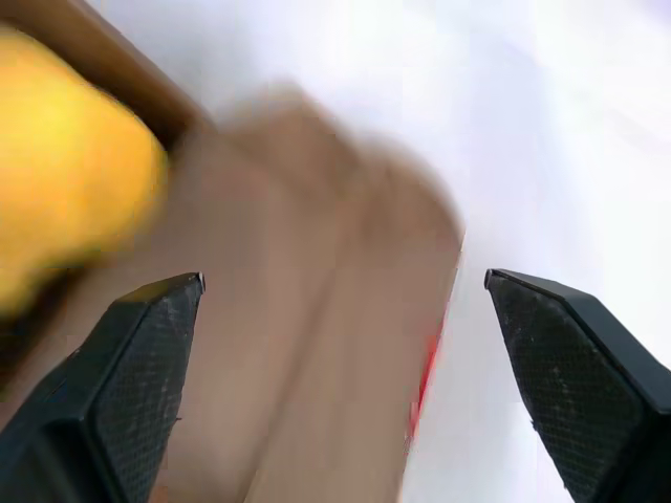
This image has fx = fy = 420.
Depth of the spot at pixel (575, 481) from the viewer? about 69 mm
Tell me the distance from the viewpoint to the spot at pixel (303, 388). about 181 mm
Compute the norm of the vector from the spot at pixel (575, 481) to the spot at pixel (540, 302). about 31 mm
depth from camera for the spot at pixel (577, 479) about 68 mm
Give me the range from the camera to the spot at pixel (540, 302). about 81 mm
camera to the spot at pixel (138, 450) distance pls about 67 mm
